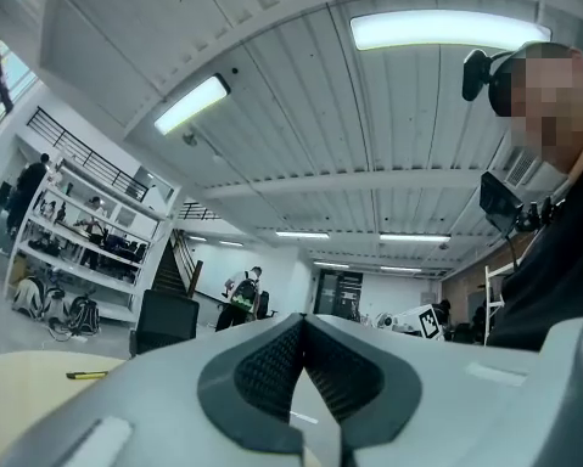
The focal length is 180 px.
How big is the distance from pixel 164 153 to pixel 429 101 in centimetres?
378.2

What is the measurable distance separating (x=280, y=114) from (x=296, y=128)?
0.741ft

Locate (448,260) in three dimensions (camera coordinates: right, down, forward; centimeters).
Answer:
(423.5, 80.1, 401.8)

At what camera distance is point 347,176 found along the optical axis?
224.8 cm

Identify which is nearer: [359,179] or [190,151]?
[359,179]

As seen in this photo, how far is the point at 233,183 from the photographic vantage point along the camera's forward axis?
10.632 ft

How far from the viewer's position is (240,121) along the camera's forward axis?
185.4 cm

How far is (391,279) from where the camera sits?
484.5 cm

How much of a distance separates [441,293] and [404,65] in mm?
5738

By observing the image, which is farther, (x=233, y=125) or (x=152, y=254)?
(x=152, y=254)

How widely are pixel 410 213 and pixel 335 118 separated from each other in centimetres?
213.3

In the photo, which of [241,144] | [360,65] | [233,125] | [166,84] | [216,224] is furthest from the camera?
[216,224]

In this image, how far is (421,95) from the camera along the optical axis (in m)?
1.069

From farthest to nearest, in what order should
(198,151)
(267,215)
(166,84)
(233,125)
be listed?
(267,215) > (198,151) > (233,125) > (166,84)

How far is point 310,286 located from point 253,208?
9.261 feet

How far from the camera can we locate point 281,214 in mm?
4065

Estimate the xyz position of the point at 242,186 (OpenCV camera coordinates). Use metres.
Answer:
(-0.868, -0.826, 3.147)

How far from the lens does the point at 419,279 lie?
4.615m

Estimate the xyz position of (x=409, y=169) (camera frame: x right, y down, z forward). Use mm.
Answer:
(1421, -763, 1892)

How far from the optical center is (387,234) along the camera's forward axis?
293.1 cm

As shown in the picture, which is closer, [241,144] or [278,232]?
[241,144]

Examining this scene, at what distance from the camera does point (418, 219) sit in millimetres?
2840

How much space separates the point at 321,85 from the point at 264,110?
652 mm
